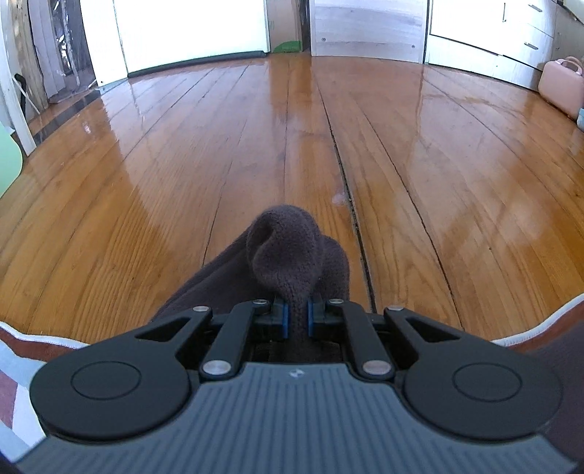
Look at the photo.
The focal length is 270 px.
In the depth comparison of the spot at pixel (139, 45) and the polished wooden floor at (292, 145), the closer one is the polished wooden floor at (292, 145).
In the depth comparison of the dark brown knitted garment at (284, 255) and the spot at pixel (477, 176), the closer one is the dark brown knitted garment at (284, 255).
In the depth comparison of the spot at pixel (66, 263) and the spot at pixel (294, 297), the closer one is the spot at pixel (294, 297).
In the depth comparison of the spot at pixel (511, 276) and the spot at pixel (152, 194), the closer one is the spot at pixel (511, 276).
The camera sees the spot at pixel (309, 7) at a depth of 75 cm.
